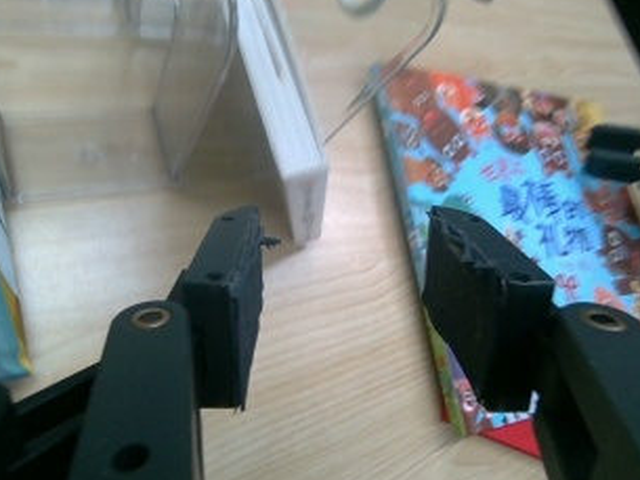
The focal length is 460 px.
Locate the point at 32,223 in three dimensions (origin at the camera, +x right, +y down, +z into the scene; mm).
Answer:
(-139, -8, 212)

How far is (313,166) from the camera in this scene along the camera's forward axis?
149 millimetres

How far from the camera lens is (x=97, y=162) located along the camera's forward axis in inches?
9.24

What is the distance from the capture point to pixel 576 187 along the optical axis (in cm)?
40.1

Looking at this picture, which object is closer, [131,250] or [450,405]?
[131,250]

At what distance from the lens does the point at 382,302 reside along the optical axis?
29.2 centimetres

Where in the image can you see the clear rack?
(116, 80)

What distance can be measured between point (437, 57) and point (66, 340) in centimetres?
36.6

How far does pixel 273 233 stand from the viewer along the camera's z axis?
271 millimetres

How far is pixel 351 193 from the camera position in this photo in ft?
1.012

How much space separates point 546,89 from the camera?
0.472 metres

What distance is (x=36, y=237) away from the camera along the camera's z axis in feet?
0.691

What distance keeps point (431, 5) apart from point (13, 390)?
0.777ft

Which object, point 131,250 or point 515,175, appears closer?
point 131,250

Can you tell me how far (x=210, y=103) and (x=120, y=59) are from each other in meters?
0.116

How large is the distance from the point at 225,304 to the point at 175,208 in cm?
18.7

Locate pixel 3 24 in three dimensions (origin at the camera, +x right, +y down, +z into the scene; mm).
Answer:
(-171, -116, 233)

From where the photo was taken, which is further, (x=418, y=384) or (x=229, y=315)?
(x=418, y=384)
